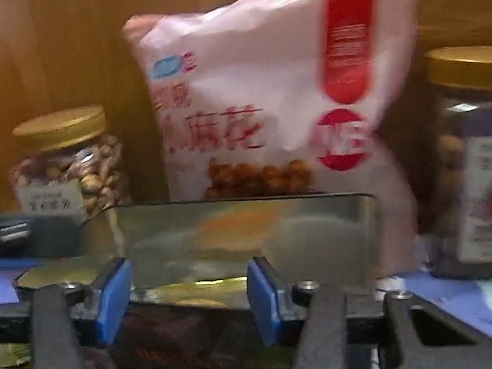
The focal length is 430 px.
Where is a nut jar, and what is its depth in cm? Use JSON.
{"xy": [70, 172], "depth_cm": 35.6}
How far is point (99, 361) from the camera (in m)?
0.221
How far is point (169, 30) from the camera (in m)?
0.344
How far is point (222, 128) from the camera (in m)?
0.318
